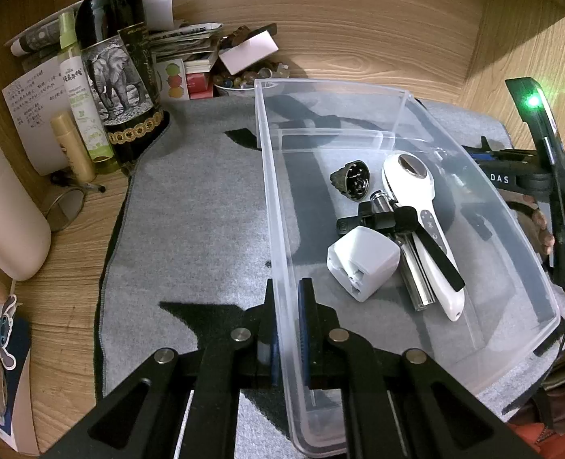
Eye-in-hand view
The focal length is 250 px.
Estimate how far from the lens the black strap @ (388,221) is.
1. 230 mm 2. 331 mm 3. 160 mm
3
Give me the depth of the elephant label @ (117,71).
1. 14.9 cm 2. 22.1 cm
1
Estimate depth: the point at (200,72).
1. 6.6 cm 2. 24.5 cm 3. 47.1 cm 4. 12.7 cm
2
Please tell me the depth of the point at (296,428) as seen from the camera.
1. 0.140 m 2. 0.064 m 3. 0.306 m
2
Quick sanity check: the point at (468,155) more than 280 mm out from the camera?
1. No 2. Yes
1
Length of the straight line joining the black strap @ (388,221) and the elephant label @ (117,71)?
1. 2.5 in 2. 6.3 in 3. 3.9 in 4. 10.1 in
4
